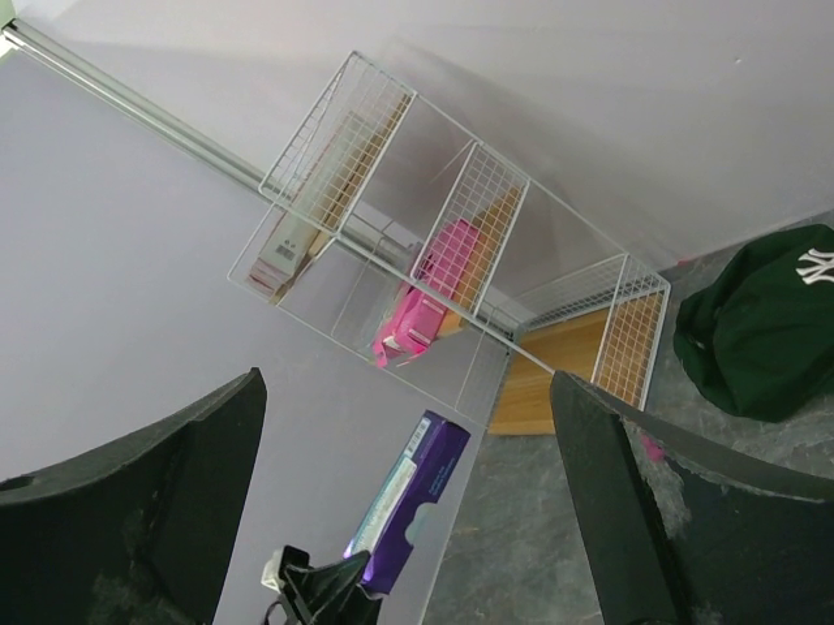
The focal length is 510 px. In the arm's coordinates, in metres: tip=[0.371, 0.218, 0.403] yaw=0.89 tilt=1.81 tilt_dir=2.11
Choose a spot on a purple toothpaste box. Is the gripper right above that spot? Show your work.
Purple toothpaste box: at (415, 482)
Where the gripper would land: right of the picture
Offset right in the picture ≈ -0.249 m
Offset up in the picture ≈ 0.285 m
Picture right, in the arm's axes = (cos(yaw), sin(yaw)) = (cos(0.89), sin(0.89)) = (0.629, 0.777)
Picture up, in the arm's axes = (-sin(yaw), cos(yaw)) = (-0.777, 0.629)
Move = offset right × picture right + offset up × picture up = -0.249 × (0.629, 0.777) + 0.285 × (-0.777, 0.629) = (-0.378, -0.014) m
New position = tip + move = (0.371, 0.218) + (-0.378, -0.014) = (-0.007, 0.204) m
Length of the move = √((-0.378)² + (-0.014)²) = 0.378 m
Lined up (within 0.02 m)? 0.378 ≥ 0.02, so no
